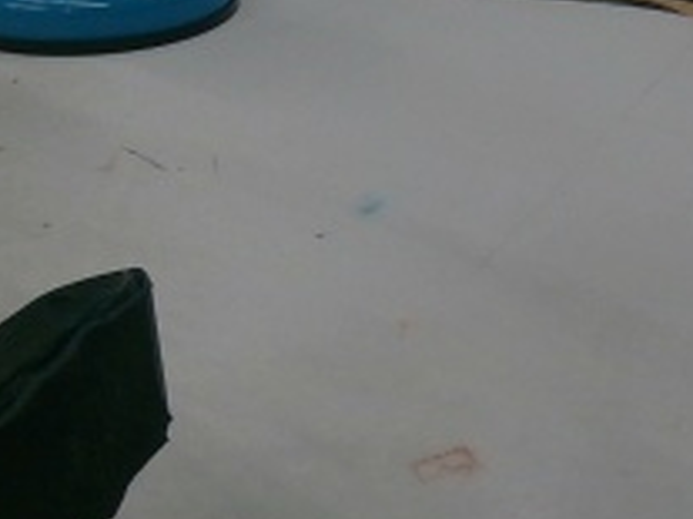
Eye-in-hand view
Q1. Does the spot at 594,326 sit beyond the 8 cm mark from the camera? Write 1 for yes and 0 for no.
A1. 1

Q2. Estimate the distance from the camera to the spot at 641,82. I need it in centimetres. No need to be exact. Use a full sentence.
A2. The camera sees the spot at 641,82 at a depth of 32 cm.

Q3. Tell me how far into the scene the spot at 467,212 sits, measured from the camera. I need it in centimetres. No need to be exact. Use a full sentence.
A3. From the viewpoint of this photo, the spot at 467,212 is 24 cm away.

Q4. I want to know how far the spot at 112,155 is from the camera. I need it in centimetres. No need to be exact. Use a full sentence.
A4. The estimated depth of the spot at 112,155 from the camera is 27 cm.

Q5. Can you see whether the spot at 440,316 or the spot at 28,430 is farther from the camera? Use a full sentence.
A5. In this photo, of the spot at 440,316 and the spot at 28,430, the more distant one is the spot at 440,316.

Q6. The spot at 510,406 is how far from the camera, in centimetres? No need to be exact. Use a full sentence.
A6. The z-distance from the camera to the spot at 510,406 is 17 cm.

